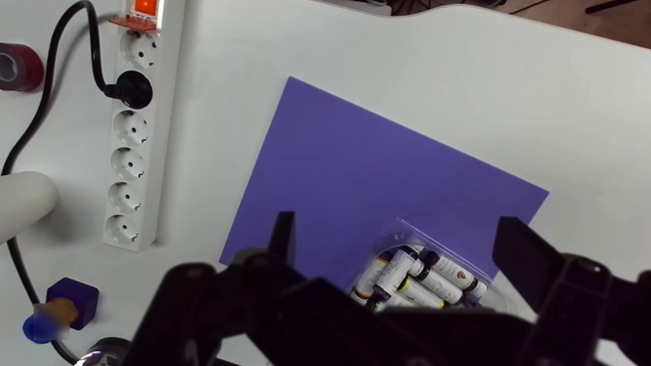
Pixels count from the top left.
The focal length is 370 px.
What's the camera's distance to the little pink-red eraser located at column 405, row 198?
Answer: This photo doesn't show any little pink-red eraser.
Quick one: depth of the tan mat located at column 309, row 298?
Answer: I'd need a view that shows the tan mat, and this one doesn't.
